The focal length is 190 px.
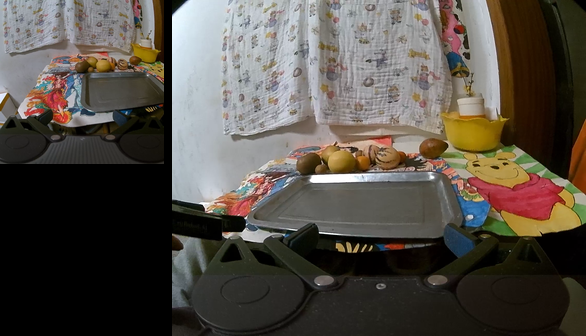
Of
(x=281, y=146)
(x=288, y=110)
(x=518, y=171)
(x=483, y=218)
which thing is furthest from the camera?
(x=281, y=146)

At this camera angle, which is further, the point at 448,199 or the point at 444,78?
the point at 444,78

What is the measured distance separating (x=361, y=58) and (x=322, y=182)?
43.9 centimetres

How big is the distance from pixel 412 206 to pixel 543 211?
0.694ft

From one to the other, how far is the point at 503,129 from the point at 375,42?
50.5 cm

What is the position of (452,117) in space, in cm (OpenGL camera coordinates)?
(21.7, 18.4, -54.1)

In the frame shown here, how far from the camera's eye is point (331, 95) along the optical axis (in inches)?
22.77

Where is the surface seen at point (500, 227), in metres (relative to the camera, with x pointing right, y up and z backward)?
(0.140, -0.059, -0.192)

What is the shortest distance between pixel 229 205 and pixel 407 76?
2.015 ft

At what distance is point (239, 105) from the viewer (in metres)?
0.633

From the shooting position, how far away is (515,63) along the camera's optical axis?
40.3cm

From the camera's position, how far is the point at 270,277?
0.051 metres

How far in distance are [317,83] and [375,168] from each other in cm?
35.6

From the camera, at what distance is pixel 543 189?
0.269 m

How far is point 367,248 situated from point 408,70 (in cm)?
56.3

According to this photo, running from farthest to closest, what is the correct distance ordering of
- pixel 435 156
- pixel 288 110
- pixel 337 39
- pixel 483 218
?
pixel 288 110, pixel 337 39, pixel 435 156, pixel 483 218

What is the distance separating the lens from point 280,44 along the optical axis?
0.542 m

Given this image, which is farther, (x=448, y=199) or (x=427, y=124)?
(x=427, y=124)

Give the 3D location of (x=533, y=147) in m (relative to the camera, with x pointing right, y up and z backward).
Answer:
(0.503, 0.102, -0.488)

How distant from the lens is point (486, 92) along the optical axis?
0.579 m

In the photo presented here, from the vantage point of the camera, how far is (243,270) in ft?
0.162

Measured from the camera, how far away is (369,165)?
18.57 inches

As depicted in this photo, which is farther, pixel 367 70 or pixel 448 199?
pixel 367 70
